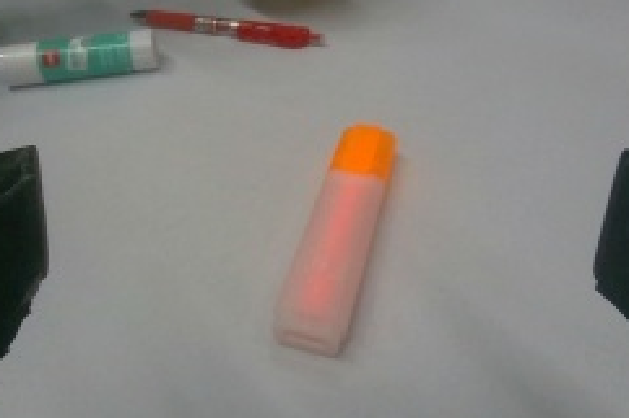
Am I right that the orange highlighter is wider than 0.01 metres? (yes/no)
Yes
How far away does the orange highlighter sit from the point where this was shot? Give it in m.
0.193
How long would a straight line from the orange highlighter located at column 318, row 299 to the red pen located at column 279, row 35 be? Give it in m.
0.216
